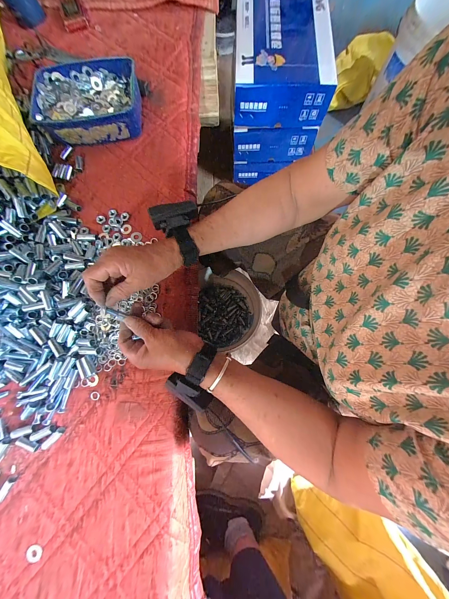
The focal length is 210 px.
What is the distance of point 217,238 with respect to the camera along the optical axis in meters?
0.331

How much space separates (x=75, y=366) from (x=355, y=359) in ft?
1.392

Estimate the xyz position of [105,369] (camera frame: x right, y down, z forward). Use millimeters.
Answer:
(-206, 122, 368)

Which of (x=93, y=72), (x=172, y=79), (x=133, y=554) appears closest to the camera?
(x=133, y=554)

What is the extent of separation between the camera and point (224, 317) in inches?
29.33

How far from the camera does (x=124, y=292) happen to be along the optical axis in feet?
0.964

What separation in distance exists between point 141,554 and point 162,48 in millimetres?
988

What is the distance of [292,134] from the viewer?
726 millimetres

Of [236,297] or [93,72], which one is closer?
[93,72]

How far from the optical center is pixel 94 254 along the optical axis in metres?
0.405

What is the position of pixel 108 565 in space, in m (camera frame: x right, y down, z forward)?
(-0.168, 0.386, 0.308)

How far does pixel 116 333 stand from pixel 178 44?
67.2cm

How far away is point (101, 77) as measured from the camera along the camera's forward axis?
44.3cm

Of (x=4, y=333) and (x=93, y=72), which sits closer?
(x=4, y=333)

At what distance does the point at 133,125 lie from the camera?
1.402 ft

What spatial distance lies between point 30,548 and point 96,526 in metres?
0.102

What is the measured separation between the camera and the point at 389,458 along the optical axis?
20.8 centimetres

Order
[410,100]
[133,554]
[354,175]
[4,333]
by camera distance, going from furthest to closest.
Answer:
[4,333] → [133,554] → [354,175] → [410,100]

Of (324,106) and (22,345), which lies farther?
(324,106)

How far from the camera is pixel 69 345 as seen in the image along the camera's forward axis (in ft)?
1.199

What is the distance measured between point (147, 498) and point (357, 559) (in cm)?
56.6

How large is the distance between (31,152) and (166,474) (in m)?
0.589

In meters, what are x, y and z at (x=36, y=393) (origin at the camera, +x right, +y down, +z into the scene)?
(-0.313, 0.157, 0.353)
